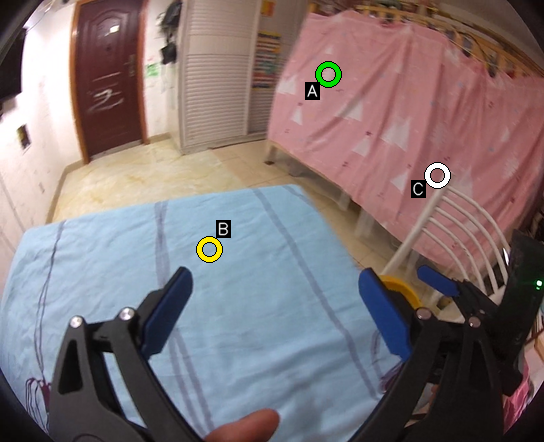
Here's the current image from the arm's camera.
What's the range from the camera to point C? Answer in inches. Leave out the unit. 36.8
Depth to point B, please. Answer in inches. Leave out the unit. 9.9
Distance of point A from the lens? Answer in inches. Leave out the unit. 48.7
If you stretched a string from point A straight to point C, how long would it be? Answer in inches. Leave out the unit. 40.0
